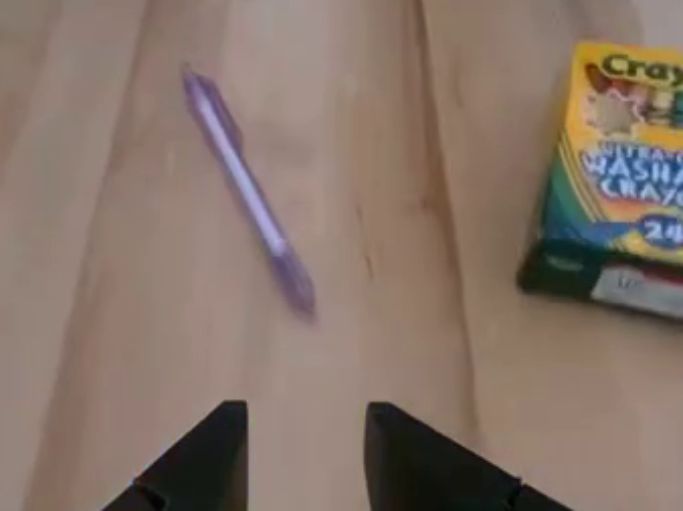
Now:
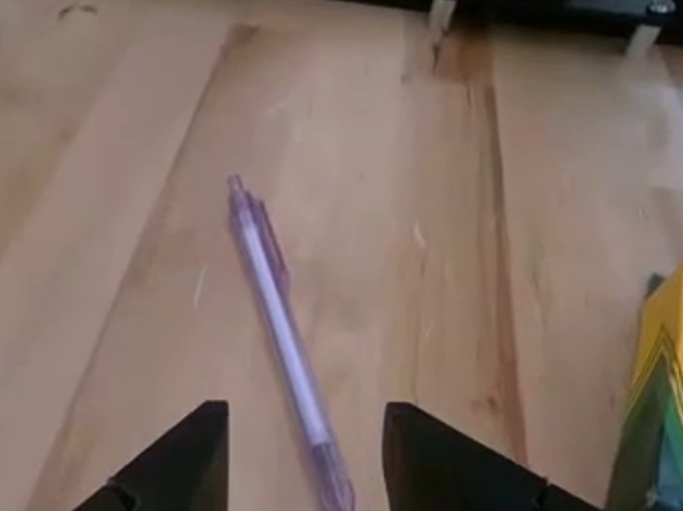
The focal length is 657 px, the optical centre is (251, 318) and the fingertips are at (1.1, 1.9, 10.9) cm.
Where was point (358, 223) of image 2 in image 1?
[297, 79]
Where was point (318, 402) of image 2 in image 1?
[276, 227]
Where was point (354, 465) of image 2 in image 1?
[311, 267]
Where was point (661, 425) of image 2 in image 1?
[549, 181]
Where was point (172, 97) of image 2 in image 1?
[122, 8]
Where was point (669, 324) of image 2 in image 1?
[563, 103]
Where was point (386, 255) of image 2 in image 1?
[325, 100]
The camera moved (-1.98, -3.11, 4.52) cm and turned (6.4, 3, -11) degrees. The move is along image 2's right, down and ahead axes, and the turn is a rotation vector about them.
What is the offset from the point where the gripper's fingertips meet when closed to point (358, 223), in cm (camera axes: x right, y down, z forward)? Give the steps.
Same point in image 1: (297, 79)
Lens distortion: small
With the camera's turn undone = (297, 79) rotated by (-6.4, -3, 11) degrees = (298, 169)
Disparity in x = 298 − 358 = -60 px
Pixels from centre = 298 − 251 = 47 px
Depth = (focal length × move right − pixels from centre × move ahead) / disparity = (657 × (-1.98) − 47 × 4.52) / (-60) = (-1300.86 − 212.44) / (-60) = -1513.3 / (-60) = 25.2 cm
Right of the camera = (x − centre x) × depth / focal length = (358 − 251) × 25.2 / 657 = 4.1 cm
Down from the camera = (y − centre y) × depth / focal length = (223 − 318) × 25.2 / 657 = -3.6 cm
Offset = (right, down, depth) − fingertips = (4.1, -3.6, 25.2) − (1.1, 1.9, 10.9) = (3.0, -5.5, 14.3) cm
If I closed now, would that point be between the fingertips? no
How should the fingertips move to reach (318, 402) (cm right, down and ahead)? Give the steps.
Same point in image 1: (276, 227)
Lens distortion: small
With the camera's turn undone = (276, 227) rotated by (-6.4, -3, 11) degrees = (251, 304)
Disparity in y = 304 − 402 = -98 px
Pixels from centre = 304 − 318 = -14 px
Depth = (focal length × move down − pixels from centre × move ahead) / disparity = (657 × (-3.11) − (-14) × 4.52) / (-98) = (-2043.27 − (-63.28)) / (-98) = -1979.99 / (-98) = 20.2 cm
Right of the camera = (x − centre x) × depth / focal length = (318 − 251) × 20.2 / 657 = 2.1 cm
Down from the camera = (y − centre y) × depth / focal length = (402 − 318) × 20.2 / 657 = 2.6 cm
Offset = (right, down, depth) − fingertips = (2.1, 2.6, 20.2) − (1.1, 1.9, 10.9) = (1.0, 0.7, 9.3) cm
If I closed now, would that point be between the fingertips? no
